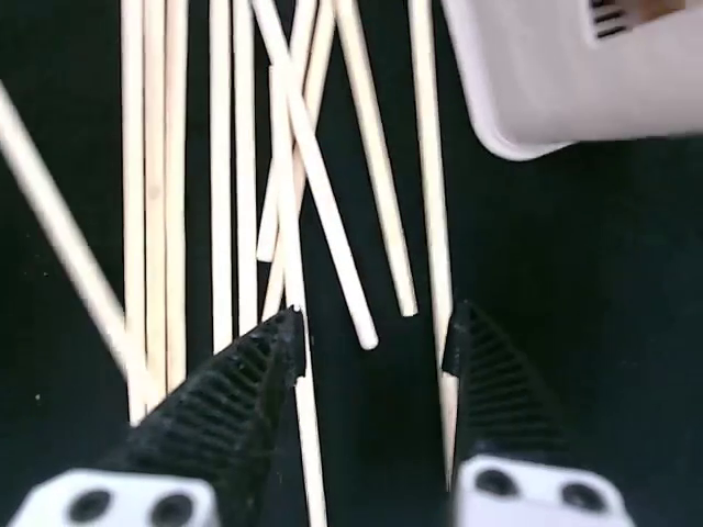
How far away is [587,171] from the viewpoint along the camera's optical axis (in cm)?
17.7

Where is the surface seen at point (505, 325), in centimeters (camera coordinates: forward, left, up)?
(18.2, -5.8, -2.6)

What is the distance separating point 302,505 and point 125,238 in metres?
0.110

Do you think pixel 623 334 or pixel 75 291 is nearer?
pixel 75 291

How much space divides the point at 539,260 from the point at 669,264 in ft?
0.175

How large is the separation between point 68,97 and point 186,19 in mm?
41

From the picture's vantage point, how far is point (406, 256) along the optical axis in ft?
0.560

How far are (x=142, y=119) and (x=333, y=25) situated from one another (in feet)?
0.211

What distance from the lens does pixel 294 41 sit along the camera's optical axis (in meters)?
0.152

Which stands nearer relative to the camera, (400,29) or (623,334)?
(400,29)

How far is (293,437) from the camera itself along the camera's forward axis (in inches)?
6.87

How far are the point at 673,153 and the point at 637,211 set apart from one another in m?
0.025

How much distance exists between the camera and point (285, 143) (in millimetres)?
156

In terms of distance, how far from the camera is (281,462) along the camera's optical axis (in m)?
0.175

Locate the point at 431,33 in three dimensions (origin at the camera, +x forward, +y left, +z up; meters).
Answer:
(0.160, -0.027, 0.071)

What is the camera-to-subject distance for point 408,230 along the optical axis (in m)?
0.170

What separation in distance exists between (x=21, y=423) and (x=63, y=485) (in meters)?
0.105

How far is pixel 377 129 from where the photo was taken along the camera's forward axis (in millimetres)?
161

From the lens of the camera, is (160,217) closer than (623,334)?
Yes

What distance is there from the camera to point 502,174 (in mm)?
172

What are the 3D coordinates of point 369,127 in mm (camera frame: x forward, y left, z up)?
(161, -8, 41)
